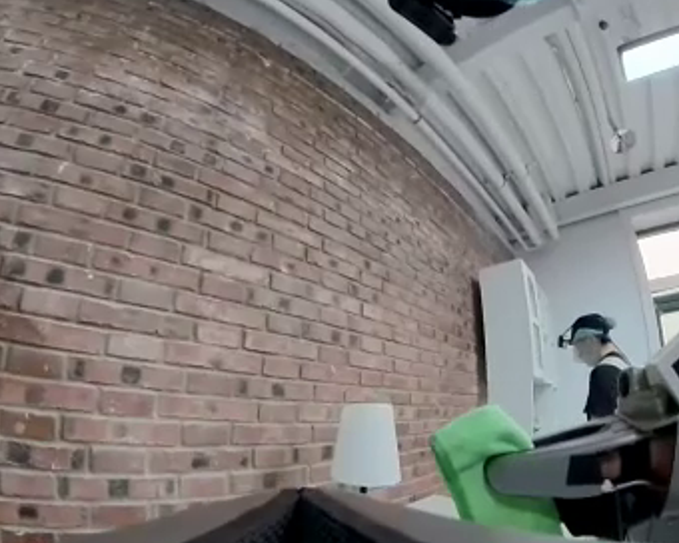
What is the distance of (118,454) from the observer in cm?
41.9

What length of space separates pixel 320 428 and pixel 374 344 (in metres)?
0.375

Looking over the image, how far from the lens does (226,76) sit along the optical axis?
38.04 inches

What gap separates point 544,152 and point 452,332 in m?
1.965

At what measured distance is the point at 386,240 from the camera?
1304 mm

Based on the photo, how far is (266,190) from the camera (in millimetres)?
916

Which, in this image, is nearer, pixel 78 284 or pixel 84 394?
pixel 84 394

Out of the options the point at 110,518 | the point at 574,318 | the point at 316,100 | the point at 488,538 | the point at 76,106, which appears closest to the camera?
the point at 488,538

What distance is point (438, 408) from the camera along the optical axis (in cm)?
125.1

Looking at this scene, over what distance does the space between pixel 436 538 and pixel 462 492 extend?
0.518ft

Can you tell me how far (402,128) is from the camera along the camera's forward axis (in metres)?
1.804

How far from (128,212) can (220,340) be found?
36.9 centimetres

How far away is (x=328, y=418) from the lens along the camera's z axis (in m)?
0.808

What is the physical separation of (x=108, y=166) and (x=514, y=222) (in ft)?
9.527

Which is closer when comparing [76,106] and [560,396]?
[76,106]

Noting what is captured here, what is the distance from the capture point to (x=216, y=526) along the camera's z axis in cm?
6.1

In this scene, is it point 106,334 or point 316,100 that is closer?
point 106,334

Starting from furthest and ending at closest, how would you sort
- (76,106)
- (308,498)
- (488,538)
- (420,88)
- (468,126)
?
1. (468,126)
2. (420,88)
3. (76,106)
4. (308,498)
5. (488,538)

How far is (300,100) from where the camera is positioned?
47.54 inches

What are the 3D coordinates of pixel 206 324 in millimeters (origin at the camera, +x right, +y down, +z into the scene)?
(-307, 115, 650)

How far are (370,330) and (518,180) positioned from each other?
1.797 meters

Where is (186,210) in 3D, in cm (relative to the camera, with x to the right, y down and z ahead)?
(-37.4, -16.5, 70.9)

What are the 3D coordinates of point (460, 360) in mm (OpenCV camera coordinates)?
(653, 449, 1519)
